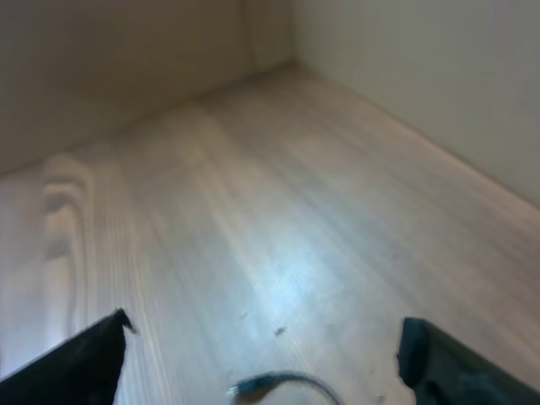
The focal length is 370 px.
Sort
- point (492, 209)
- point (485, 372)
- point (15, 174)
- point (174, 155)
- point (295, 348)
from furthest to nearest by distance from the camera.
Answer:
point (15, 174), point (174, 155), point (492, 209), point (295, 348), point (485, 372)

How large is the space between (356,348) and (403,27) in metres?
0.478

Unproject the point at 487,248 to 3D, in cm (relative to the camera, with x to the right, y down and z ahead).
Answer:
(27.3, 5.7, 45.7)

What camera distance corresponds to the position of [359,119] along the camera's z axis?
69.5 centimetres

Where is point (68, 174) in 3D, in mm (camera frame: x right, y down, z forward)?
(-415, -57, 742)

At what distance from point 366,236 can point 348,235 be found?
24 mm

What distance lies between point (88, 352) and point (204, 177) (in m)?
0.593

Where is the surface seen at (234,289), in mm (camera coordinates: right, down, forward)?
(-47, 115, 480)

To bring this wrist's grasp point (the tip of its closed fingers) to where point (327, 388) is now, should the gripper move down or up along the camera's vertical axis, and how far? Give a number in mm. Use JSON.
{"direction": "down", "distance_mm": 158}

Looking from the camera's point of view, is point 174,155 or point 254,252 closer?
point 254,252

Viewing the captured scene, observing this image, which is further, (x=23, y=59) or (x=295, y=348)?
(x=23, y=59)

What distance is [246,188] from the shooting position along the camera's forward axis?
2.020ft

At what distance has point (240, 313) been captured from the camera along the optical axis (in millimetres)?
454

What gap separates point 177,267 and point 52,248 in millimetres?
241

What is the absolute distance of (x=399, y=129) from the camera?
654mm

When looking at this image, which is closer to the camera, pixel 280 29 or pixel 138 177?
pixel 138 177

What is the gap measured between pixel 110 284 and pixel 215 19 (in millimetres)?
600

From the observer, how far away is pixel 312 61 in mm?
870

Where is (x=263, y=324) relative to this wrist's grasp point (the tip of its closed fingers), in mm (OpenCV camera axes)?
(-7, 112, 343)

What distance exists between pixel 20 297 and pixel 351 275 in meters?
0.482

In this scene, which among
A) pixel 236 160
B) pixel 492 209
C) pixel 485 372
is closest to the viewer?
pixel 485 372

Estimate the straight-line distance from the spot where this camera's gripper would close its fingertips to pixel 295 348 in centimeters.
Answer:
34.4

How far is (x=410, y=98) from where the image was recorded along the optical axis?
2.049 ft

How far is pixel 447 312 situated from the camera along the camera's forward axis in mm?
410

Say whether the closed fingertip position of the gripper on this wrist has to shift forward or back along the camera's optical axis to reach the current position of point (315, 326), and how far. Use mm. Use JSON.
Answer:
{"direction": "forward", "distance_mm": 331}

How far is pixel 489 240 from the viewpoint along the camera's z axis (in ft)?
1.525

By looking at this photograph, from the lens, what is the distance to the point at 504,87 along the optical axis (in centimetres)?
45.9
